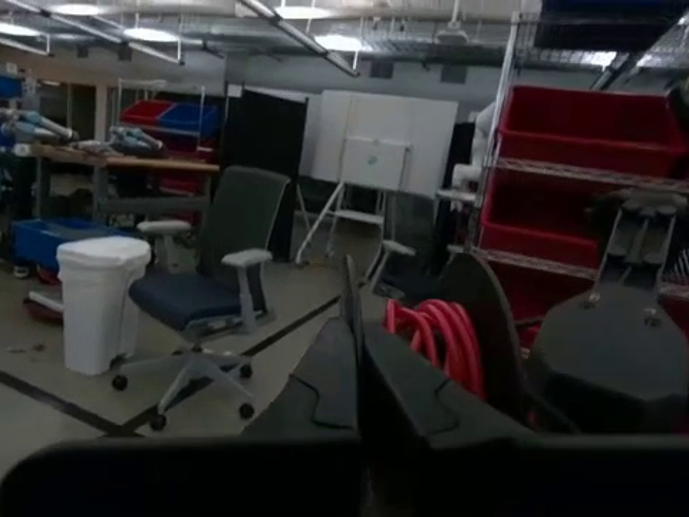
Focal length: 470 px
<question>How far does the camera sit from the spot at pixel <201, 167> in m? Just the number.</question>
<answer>3.77</answer>
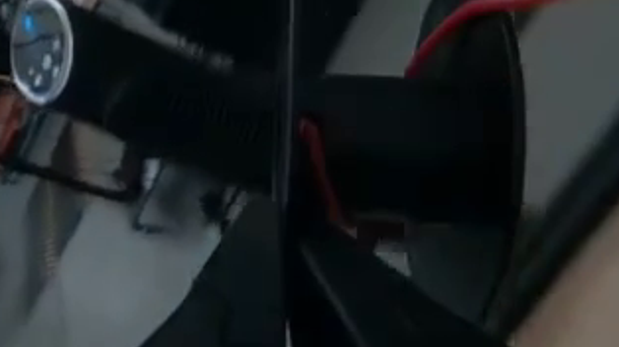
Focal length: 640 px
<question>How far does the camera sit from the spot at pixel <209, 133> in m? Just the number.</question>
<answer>0.75</answer>
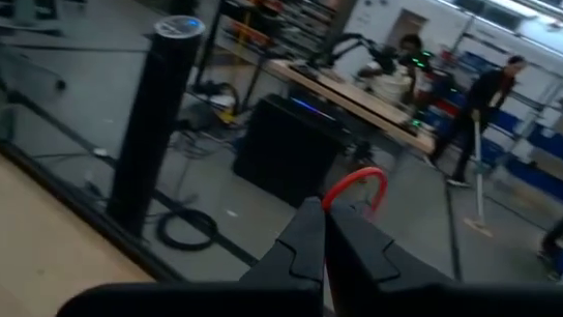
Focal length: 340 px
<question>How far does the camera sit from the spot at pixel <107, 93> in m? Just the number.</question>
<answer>2.65</answer>
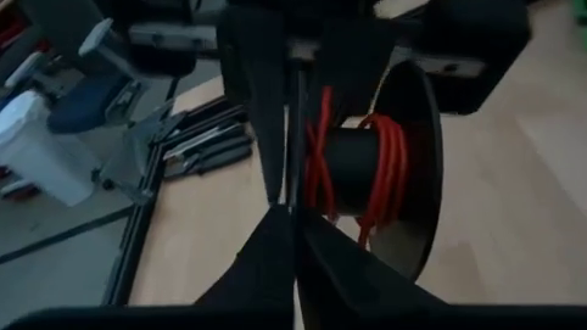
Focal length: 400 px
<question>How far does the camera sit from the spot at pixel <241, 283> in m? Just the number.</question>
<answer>0.06</answer>
